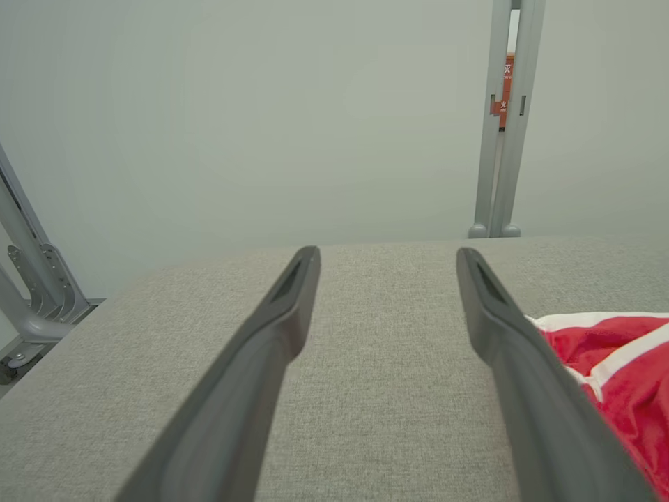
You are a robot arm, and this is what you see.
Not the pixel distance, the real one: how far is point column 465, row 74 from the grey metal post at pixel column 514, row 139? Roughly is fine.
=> About 16cm.
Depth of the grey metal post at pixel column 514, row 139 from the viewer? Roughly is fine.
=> About 60cm.
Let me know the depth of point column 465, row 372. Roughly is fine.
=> About 24cm.
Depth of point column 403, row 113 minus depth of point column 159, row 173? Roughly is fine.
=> About -12cm.
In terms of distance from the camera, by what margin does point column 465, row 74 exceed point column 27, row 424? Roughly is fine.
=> About 30cm.
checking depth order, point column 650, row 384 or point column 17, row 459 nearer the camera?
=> Point column 650, row 384.
